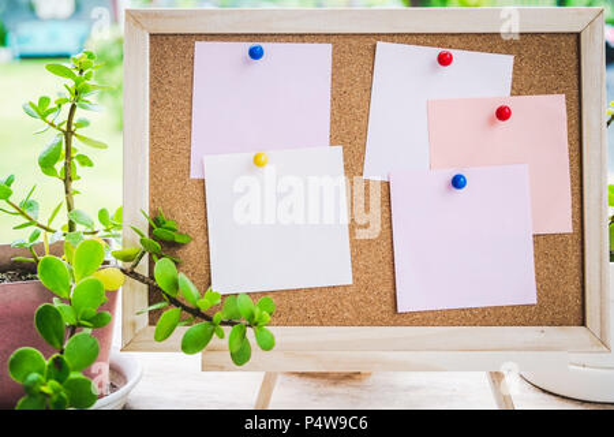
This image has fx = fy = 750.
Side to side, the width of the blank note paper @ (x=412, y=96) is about 0.072 m.
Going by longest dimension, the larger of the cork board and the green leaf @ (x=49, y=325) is the cork board.
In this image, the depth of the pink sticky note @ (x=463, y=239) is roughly 0.407 m.
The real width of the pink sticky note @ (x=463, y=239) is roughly 0.075 m.
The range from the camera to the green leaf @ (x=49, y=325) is 0.338 m.
